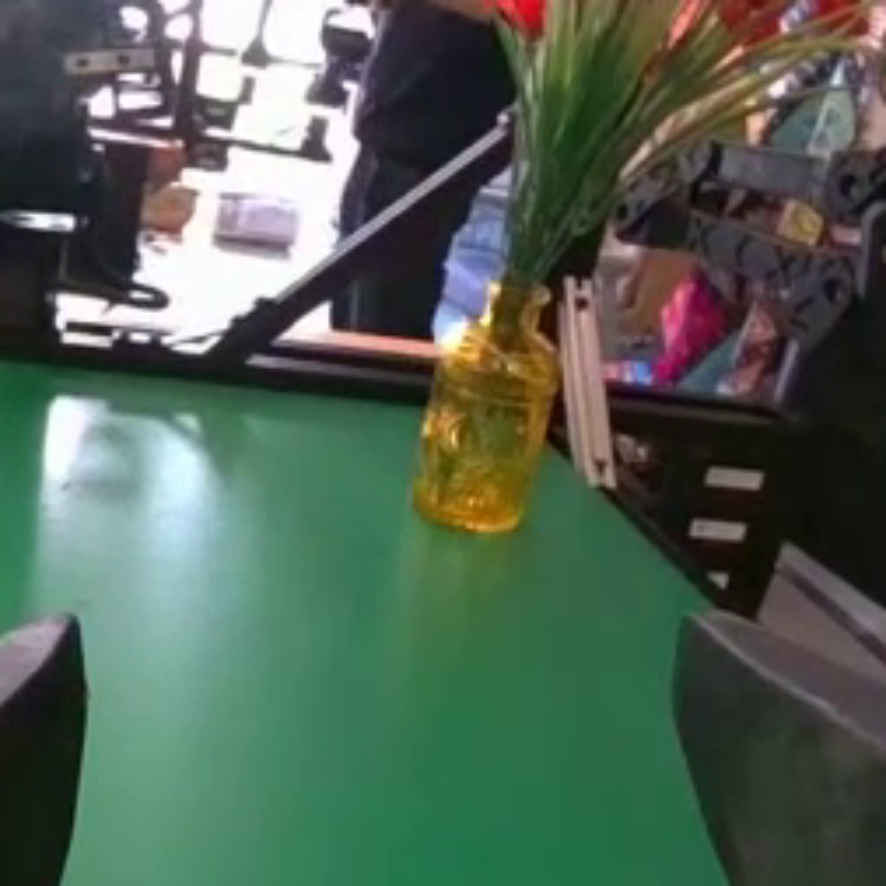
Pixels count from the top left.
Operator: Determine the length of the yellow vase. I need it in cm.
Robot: about 13.1 cm
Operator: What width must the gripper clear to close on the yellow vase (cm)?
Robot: about 6.1 cm
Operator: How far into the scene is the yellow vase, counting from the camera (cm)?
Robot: about 59.2 cm
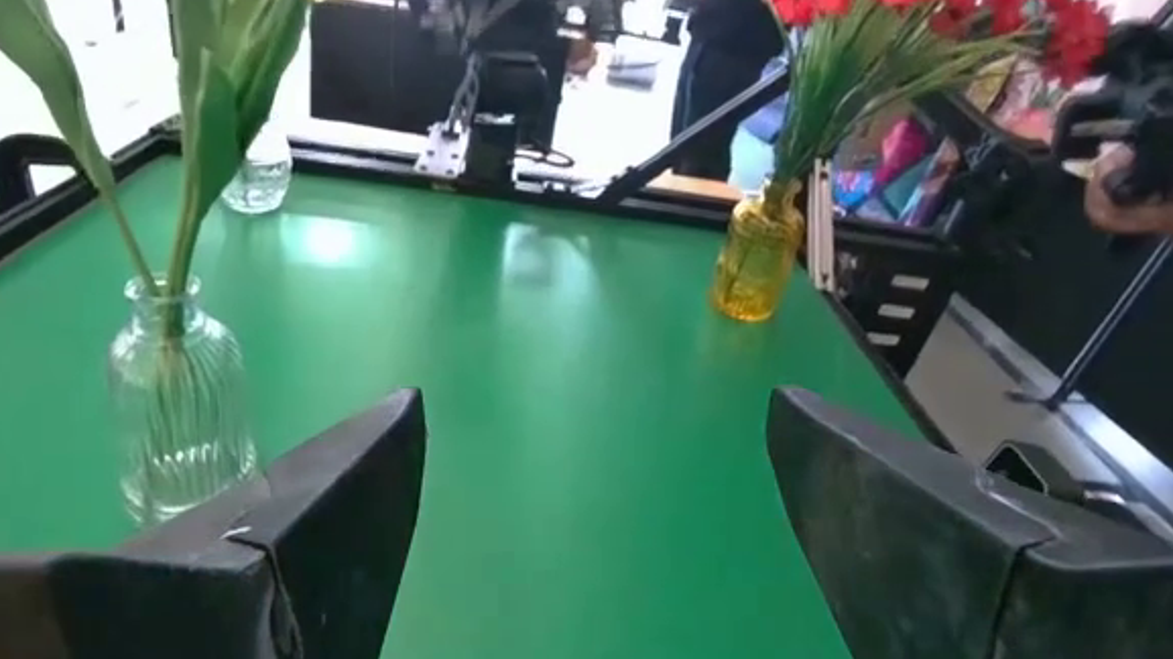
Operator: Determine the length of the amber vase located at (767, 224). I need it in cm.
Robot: about 13.0 cm
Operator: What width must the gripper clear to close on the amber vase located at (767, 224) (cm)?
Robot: about 6.3 cm
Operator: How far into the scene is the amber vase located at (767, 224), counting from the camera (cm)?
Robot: about 58.3 cm
